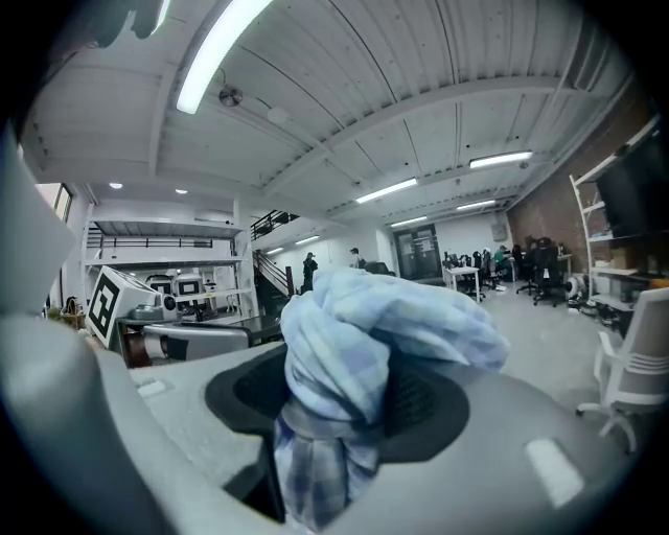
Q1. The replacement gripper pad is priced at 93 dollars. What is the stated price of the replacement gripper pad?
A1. 93 dollars

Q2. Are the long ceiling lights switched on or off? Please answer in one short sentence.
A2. The long ceiling lights are switched on.

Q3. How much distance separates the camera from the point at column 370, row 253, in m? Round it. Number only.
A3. 4.7

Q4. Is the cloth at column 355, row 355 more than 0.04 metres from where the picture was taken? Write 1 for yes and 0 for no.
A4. 1

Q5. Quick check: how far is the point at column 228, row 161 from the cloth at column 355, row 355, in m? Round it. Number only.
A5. 2.9

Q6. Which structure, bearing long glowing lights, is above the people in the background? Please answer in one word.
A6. Ceiling

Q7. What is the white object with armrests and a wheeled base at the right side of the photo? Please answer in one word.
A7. Chair

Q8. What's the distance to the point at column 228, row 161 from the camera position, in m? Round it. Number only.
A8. 1.8

